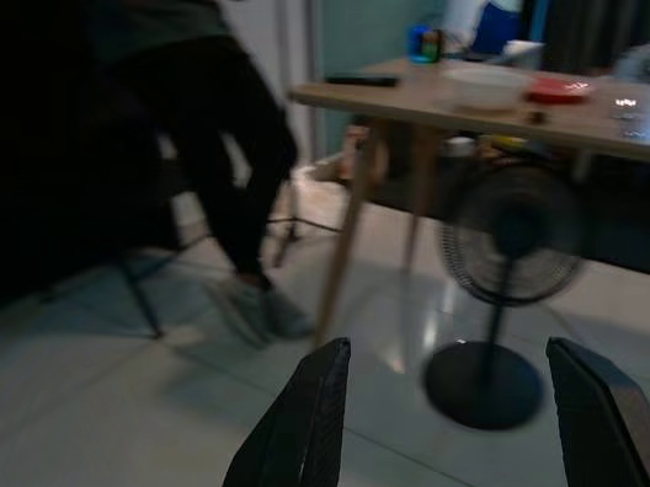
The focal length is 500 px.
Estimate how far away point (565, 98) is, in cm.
89.8
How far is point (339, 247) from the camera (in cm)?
107.5
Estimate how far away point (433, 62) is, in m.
1.280
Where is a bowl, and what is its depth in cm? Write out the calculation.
Pixel: (488, 89)
Edges: (453, 88), (526, 88)
Apparent size = 526 − 453 = 73 px
Physical size ≈ 12.1 cm
Depth = focal length × physical size / apparent size = 500 × 12.1 / 73 = 82.9 cm
